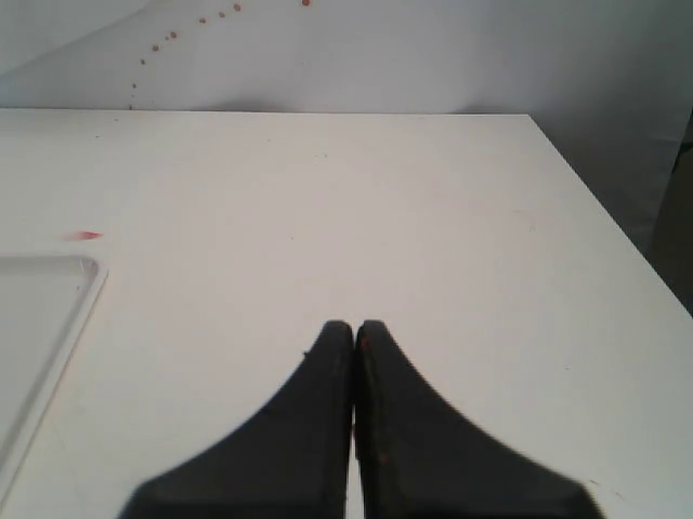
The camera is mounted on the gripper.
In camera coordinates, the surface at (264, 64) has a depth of 681 millimeters.
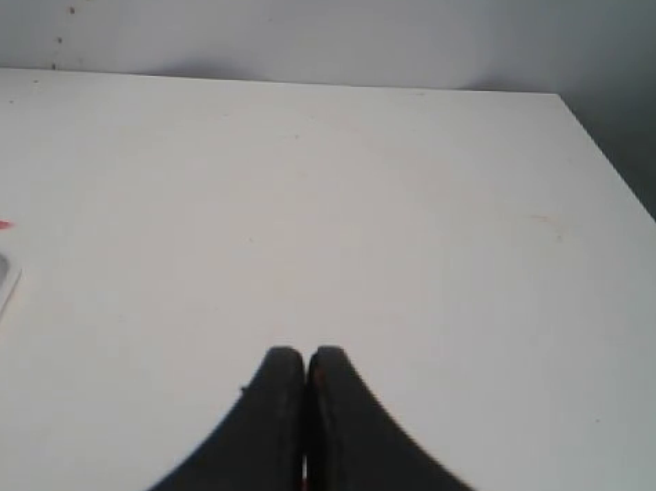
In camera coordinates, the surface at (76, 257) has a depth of 434 millimeters.
